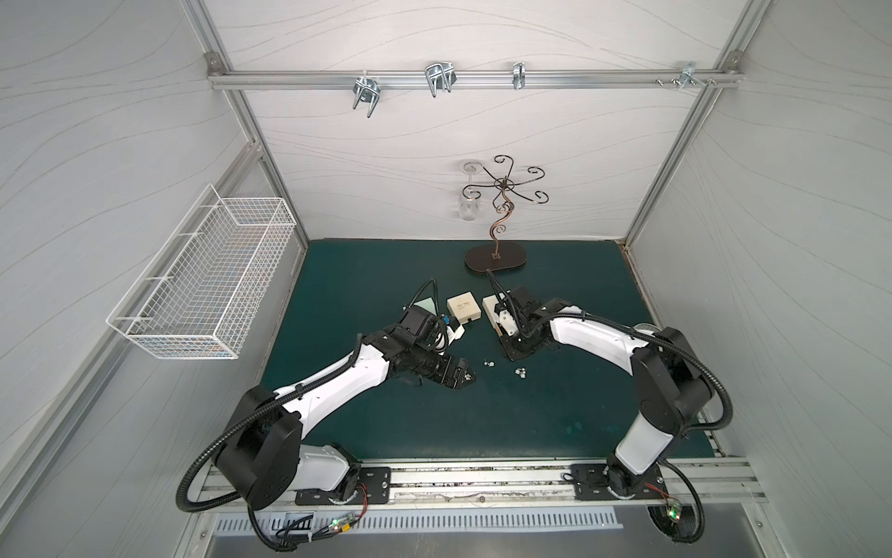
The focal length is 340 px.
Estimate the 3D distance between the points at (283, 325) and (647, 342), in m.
0.952
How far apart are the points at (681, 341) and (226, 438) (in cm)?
60.7
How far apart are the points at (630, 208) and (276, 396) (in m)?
1.167
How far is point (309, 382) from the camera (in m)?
0.474
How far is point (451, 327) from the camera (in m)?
0.764
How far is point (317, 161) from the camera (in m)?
1.025
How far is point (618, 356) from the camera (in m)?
0.533
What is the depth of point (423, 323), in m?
0.669
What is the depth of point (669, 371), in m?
0.530
